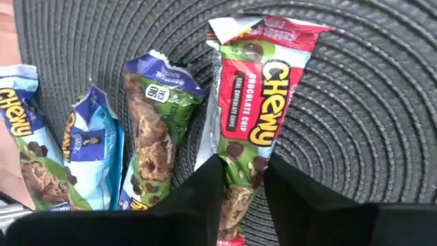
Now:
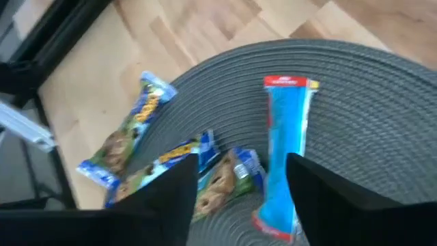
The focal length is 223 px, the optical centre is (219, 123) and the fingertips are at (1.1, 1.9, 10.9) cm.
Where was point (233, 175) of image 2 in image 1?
[152, 106]
